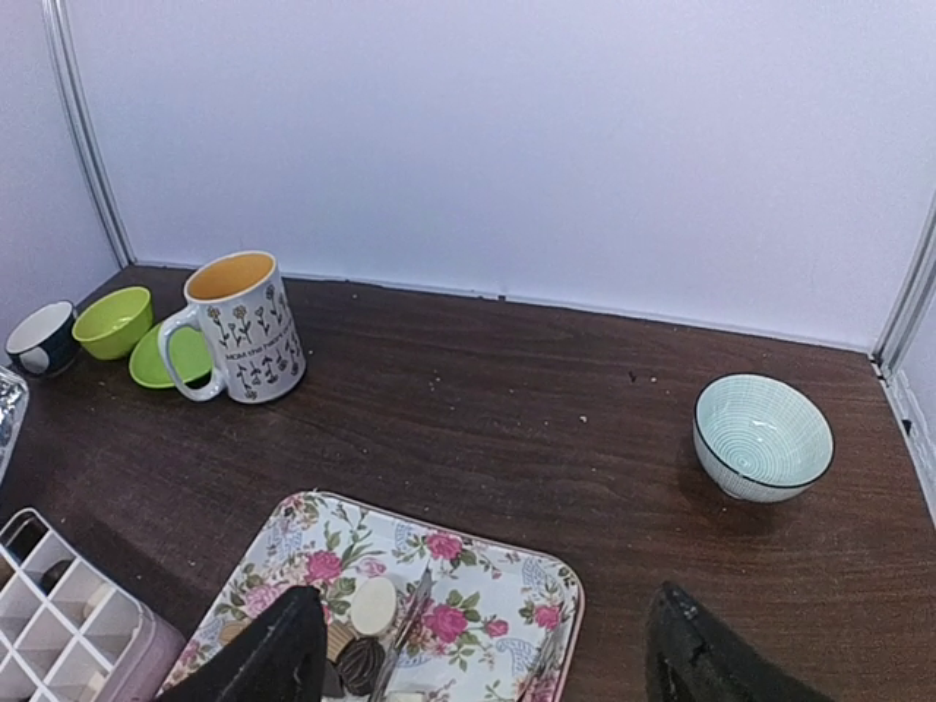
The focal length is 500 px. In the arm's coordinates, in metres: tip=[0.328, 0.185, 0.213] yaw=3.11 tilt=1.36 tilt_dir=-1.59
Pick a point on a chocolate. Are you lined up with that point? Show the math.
Chocolate: at (361, 657)
Spot straight below the gripper: below the picture
Offset right in the picture ~ -0.077 m
Offset up in the picture ~ 0.048 m
Picture right, in the arm's axes = (cos(yaw), sin(yaw)) = (cos(3.11), sin(3.11)) = (-1.000, 0.032)
Picture up, in the arm's axes = (-sin(yaw), cos(yaw)) = (-0.032, -1.000)
Move = offset right * picture right + offset up * picture up = -0.077 * (-1.000, 0.032) + 0.048 * (-0.032, -1.000) = (0.075, -0.050) m
Target = tip + move = (0.328, 0.185) + (0.075, -0.050) = (0.403, 0.135) m
Distance to move = sqrt(0.075**2 + (-0.050)**2) = 0.090 m
Lined up (within 0.02 m)? 0.090 >= 0.02, so no
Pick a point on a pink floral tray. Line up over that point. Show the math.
Pink floral tray: at (502, 595)
Spot straight below the gripper: below the picture
Offset right in the picture ~ 0.003 m
Offset up in the picture ~ 0.096 m
Picture right, in the arm's axes = (cos(yaw), sin(yaw)) = (cos(3.11), sin(3.11)) = (-1.000, 0.032)
Picture up, in the arm's axes = (-sin(yaw), cos(yaw)) = (-0.032, -1.000)
Move = offset right * picture right + offset up * picture up = 0.003 * (-1.000, 0.032) + 0.096 * (-0.032, -1.000) = (-0.006, -0.096) m
Target = tip + move = (0.328, 0.185) + (-0.006, -0.096) = (0.322, 0.089) m
Distance to move = sqrt((-0.006)**2 + (-0.096)**2) = 0.096 m
Already lined up (within 0.02 m)? 0.096 >= 0.02, so no
